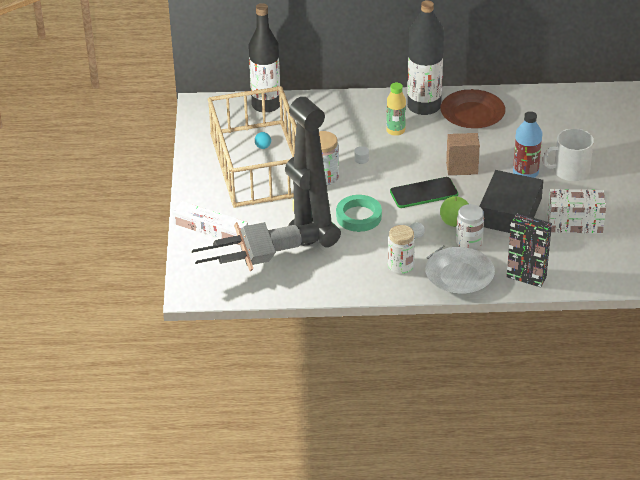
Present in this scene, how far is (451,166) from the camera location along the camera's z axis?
409.2 cm

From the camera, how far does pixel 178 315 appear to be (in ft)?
12.368

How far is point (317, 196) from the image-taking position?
12.538 feet

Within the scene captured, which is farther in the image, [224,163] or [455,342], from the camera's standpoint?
[455,342]

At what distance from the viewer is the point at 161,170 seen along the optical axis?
544.9 cm

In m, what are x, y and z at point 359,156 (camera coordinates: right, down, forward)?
(0.098, -0.207, 4.136)

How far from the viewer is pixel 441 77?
4.253m

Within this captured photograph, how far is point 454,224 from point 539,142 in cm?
30.8

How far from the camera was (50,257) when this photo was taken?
5.138 meters

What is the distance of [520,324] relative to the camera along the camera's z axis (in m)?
4.885

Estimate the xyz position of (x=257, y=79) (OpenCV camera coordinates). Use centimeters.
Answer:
(-16.0, -41.0, 425.1)

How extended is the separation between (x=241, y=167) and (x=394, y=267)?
17.60 inches

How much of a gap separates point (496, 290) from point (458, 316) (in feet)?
3.679

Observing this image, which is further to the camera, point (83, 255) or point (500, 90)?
point (83, 255)

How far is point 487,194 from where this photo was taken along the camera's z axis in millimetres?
3960

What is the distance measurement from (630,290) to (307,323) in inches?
52.87

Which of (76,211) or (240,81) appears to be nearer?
(240,81)
